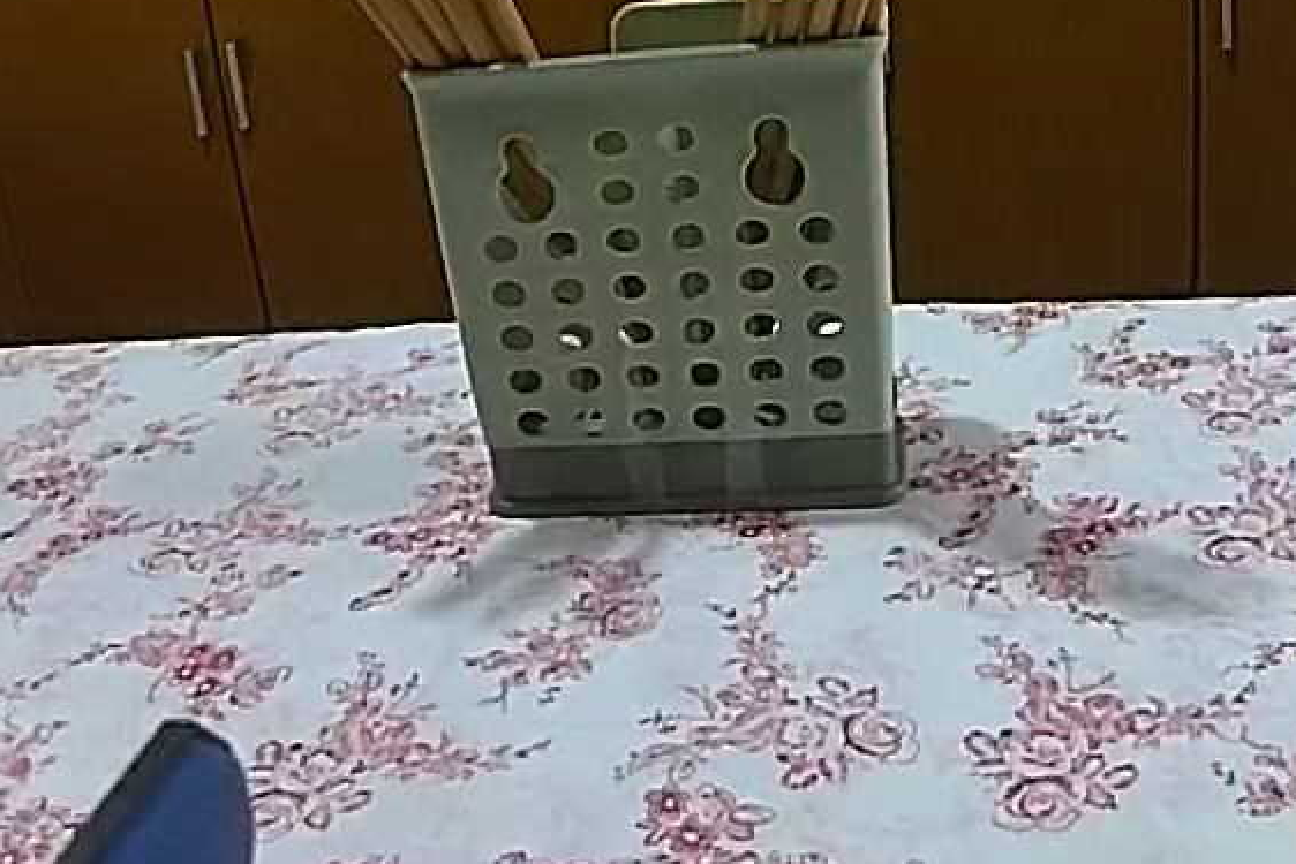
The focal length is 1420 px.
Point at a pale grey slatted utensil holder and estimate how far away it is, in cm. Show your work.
Position in the image: (686, 332)
Opposite edges: (451, 286), (891, 269)
Span in pixels = sqrt((891 - 451)^2 + (286 - 269)^2) = 440 px
Real span ≈ 12.8 cm
Distance from the camera = focal length * real span / span in pixels = 1420 * 12.8 / 440 = 41.3 cm
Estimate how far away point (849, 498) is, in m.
0.430
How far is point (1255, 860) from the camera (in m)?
0.279
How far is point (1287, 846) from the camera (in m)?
0.281
